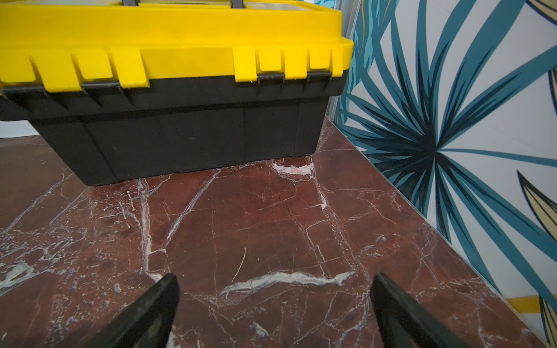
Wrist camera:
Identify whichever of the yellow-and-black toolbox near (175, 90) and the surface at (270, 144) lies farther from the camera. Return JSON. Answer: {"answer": "surface at (270, 144)"}
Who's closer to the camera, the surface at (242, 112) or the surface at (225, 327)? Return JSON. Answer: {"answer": "surface at (225, 327)"}
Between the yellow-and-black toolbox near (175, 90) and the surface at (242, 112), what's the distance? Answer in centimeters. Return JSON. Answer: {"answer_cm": 7.6}
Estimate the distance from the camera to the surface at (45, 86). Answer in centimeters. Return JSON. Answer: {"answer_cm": 16.0}
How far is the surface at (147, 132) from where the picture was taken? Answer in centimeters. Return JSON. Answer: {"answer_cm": 22.8}
